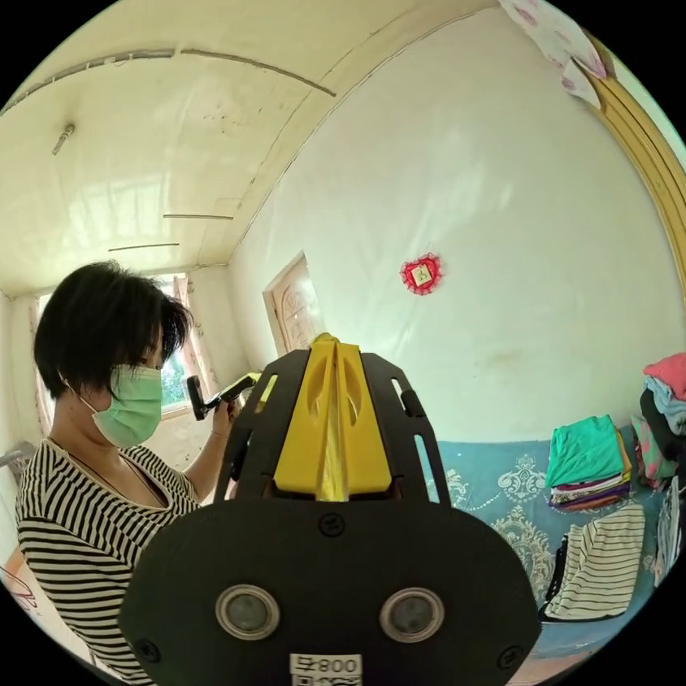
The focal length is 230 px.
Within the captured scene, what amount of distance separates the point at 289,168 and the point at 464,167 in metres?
2.05

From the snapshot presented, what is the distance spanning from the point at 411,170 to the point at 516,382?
63.95 inches

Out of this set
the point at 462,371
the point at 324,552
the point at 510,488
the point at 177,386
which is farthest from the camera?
the point at 177,386

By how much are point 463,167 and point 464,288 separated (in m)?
0.83

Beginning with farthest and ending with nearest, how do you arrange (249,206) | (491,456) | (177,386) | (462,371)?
1. (177,386)
2. (249,206)
3. (462,371)
4. (491,456)

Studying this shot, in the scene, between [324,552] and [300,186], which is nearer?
[324,552]

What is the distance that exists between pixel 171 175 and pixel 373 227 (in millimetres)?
2196

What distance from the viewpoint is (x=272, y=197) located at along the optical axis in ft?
8.48

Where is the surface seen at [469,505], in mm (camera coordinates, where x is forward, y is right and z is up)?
(869, 647, -804)

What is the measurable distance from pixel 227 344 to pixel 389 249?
342.1 centimetres

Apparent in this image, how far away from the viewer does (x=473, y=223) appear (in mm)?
1202

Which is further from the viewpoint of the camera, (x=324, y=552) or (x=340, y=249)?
(x=340, y=249)

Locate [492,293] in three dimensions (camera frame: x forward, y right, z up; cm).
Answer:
(122.1, 92.3, 31.0)

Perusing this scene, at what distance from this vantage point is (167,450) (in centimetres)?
287.8

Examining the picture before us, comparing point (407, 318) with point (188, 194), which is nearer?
point (407, 318)

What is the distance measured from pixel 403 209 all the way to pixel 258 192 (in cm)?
208.5

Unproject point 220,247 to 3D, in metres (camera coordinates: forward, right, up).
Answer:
(3.447, -2.130, 1.691)

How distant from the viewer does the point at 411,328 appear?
1.66 metres

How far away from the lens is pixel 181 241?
2.77m

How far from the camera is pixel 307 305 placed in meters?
2.62

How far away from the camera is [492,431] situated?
4.283 ft

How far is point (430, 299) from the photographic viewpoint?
152.1 centimetres

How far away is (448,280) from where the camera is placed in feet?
4.61
